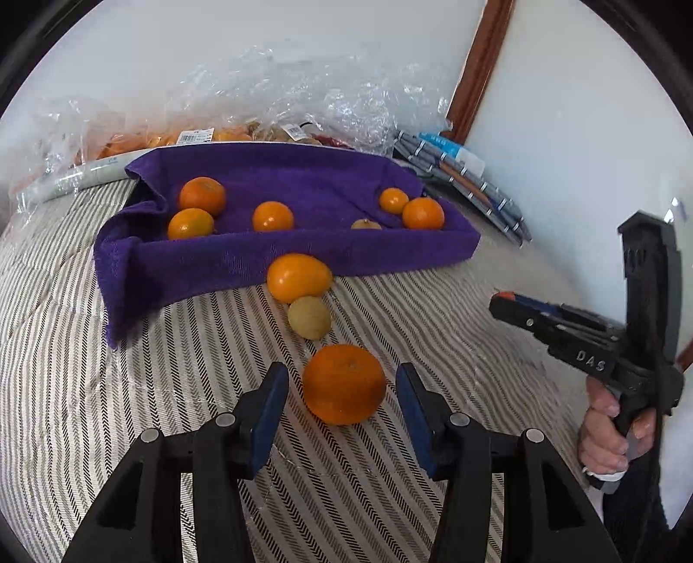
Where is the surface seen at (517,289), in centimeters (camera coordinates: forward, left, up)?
(27.7, -21.6, 1.4)

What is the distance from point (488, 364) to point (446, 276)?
0.317 feet

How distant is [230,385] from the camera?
0.122 metres

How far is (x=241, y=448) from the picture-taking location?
66 millimetres

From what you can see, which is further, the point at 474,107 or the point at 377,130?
the point at 474,107

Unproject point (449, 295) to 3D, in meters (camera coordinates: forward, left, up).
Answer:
(0.222, -0.094, 0.005)

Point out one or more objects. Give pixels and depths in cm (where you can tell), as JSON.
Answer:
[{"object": "small yellowish fruit", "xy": [366, 224]}, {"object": "purple towel-lined tray", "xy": [281, 255], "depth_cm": 16.2}, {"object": "big orange", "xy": [344, 383], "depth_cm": 10.9}, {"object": "orange fruit", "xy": [298, 277], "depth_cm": 15.3}, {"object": "yellow-green fruit", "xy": [309, 317], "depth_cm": 14.4}]

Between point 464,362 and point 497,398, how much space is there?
38 mm

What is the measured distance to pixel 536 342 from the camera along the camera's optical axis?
0.215 meters

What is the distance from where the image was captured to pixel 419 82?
0.983 ft

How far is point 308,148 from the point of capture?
30.6 cm

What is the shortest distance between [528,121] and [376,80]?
1.386 feet

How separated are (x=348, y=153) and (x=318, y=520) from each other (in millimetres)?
388

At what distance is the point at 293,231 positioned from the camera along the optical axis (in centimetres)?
16.1

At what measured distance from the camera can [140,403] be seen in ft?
0.320

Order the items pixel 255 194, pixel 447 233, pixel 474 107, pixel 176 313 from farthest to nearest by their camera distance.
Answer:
1. pixel 474 107
2. pixel 255 194
3. pixel 447 233
4. pixel 176 313

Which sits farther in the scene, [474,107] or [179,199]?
[474,107]

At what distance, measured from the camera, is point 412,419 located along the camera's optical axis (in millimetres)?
88
